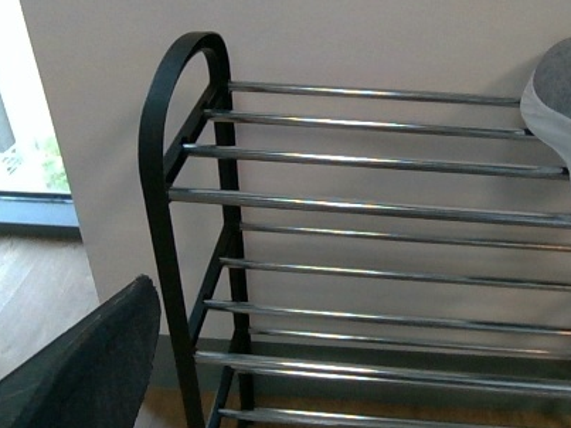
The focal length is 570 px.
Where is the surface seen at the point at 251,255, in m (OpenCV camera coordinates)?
(-0.037, 0.047, 0.652)

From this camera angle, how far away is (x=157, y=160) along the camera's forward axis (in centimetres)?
35.5

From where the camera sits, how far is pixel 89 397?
0.265ft

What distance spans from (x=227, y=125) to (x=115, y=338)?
1.438 feet

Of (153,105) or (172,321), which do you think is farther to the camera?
(172,321)

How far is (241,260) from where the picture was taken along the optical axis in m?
0.58

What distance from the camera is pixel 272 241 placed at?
2.089ft

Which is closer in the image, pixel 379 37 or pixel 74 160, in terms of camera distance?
pixel 379 37

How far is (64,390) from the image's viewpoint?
0.07m

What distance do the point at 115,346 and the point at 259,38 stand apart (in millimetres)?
449

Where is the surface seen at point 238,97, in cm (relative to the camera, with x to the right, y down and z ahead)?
(-4.3, -10.9, 52.8)

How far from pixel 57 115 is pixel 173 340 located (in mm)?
269

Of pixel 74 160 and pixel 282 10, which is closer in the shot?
pixel 282 10

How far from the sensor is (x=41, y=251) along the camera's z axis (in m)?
1.24

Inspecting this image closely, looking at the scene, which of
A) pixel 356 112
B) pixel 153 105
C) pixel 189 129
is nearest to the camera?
pixel 153 105

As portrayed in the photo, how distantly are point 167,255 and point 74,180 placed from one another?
0.27 m

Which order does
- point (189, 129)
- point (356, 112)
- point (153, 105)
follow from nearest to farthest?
1. point (153, 105)
2. point (189, 129)
3. point (356, 112)

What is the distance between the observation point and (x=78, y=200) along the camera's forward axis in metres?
0.64

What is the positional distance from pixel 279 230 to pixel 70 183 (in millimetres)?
236

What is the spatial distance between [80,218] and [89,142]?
10.6 centimetres

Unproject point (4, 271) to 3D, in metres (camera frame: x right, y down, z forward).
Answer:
(-0.567, 0.115, 1.201)

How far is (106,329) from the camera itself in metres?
0.09

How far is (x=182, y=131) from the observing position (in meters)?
0.41
